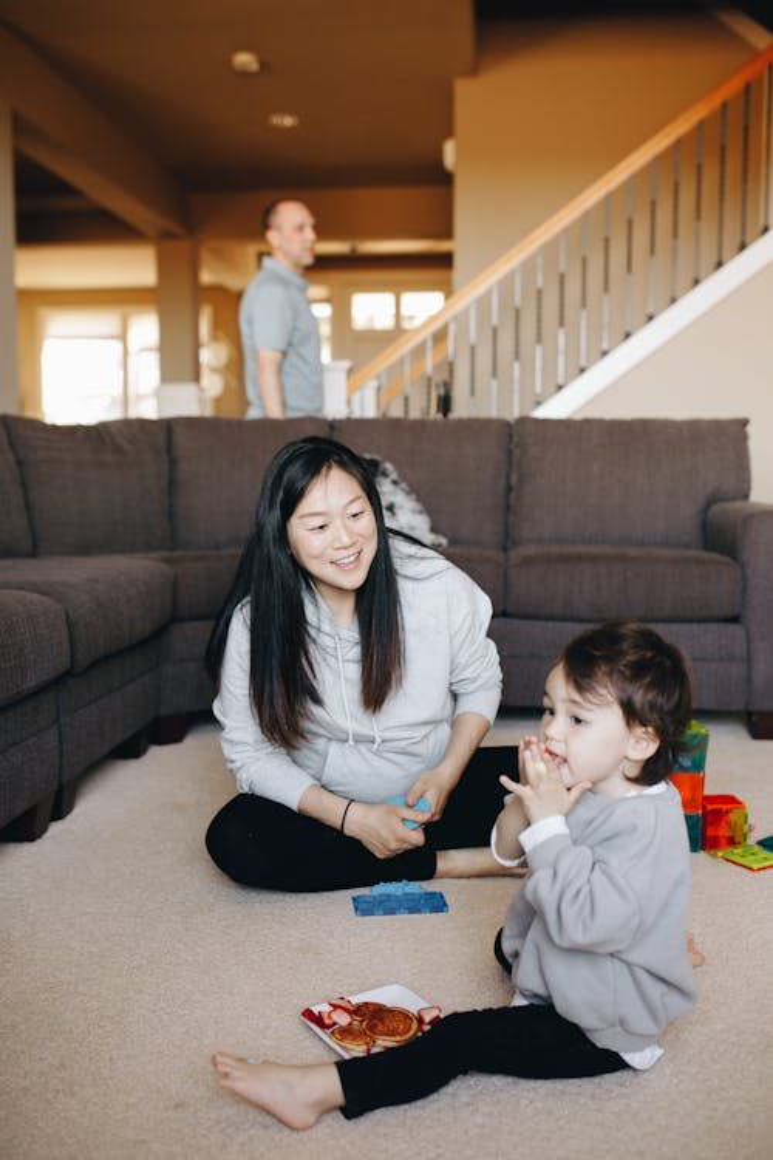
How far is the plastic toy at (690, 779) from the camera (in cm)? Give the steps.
Edge pixels: (699, 723), (691, 849)
Actual span: about 23.3 cm
Span in the image = sqrt((699 - 691)^2 + (849 - 723)^2) = 126 px
Focal length: about 1010 px
Distance from the camera = focal length * actual span / span in the image = 1010 * 23.3 / 126 = 186.8 cm
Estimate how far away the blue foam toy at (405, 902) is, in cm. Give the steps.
Edge pixels: (351, 902), (445, 898)
Actual span: about 15.4 cm
Span in the image = sqrt((445 - 351)^2 + (902 - 898)^2) = 94 px
Distance from the camera = focal length * actual span / span in the image = 1010 * 15.4 / 94 = 165.5 cm
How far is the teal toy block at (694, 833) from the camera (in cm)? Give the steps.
Edge pixels: (693, 813), (694, 852)
Actual span: about 7.4 cm
Span in the image = sqrt((694 - 693)^2 + (852 - 813)^2) = 39 px
Distance from the camera = focal length * actual span / span in the image = 1010 * 7.4 / 39 = 191.6 cm
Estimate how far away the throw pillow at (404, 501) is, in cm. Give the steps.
Edge pixels: (363, 455), (429, 547)
Actual span: about 34.2 cm
Span in the image = sqrt((429 - 363)^2 + (547 - 455)^2) = 113 px
Distance from the camera = focal length * actual span / span in the image = 1010 * 34.2 / 113 = 305.7 cm
